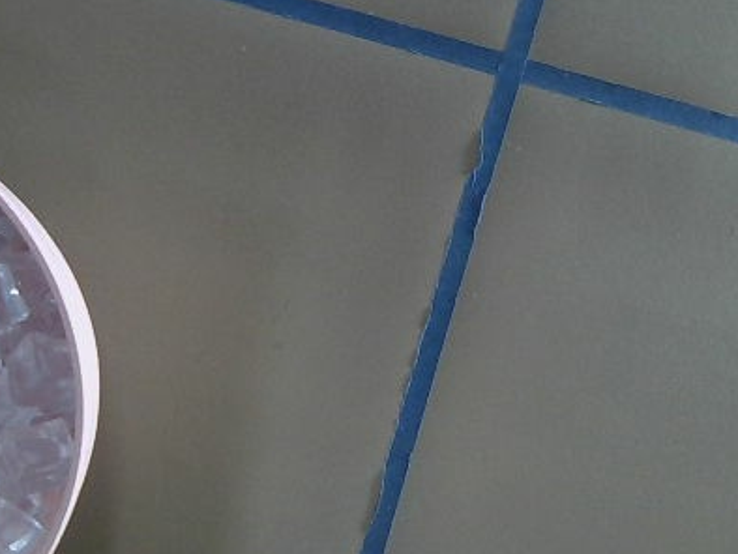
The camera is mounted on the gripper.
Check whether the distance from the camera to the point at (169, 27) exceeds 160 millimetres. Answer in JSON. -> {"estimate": true}
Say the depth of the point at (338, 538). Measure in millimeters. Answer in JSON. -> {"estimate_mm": 373}
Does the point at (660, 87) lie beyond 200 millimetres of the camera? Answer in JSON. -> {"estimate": true}
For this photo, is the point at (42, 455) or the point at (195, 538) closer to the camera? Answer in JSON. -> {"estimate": "point at (42, 455)"}
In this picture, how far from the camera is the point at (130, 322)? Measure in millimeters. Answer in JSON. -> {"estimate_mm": 369}
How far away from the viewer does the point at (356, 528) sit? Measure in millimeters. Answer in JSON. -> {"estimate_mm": 373}
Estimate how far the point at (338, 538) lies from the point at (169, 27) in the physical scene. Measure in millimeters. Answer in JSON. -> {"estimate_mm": 229}
